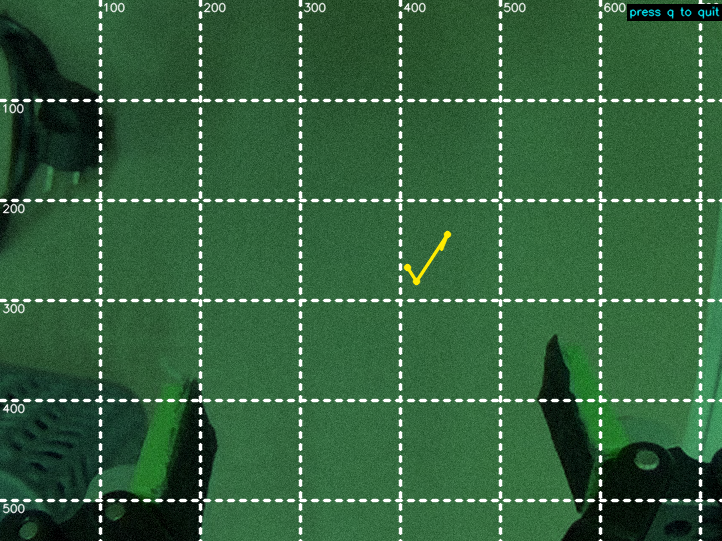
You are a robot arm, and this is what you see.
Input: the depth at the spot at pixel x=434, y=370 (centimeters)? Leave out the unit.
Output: 31.3
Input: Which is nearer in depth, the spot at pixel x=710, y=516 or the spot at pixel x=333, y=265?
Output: spot at pixel x=710, y=516
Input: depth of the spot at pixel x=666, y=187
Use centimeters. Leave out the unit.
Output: 29.0
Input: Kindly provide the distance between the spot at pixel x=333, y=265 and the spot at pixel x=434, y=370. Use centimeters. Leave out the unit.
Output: 7.5
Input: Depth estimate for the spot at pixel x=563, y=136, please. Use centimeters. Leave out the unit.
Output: 28.8
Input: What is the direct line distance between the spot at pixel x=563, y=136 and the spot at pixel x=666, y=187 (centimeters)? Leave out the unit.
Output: 6.3
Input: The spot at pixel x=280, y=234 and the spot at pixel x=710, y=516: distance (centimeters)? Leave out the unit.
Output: 24.5
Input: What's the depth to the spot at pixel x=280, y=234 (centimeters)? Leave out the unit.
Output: 30.3
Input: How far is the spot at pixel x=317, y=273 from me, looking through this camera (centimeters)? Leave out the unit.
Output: 30.6
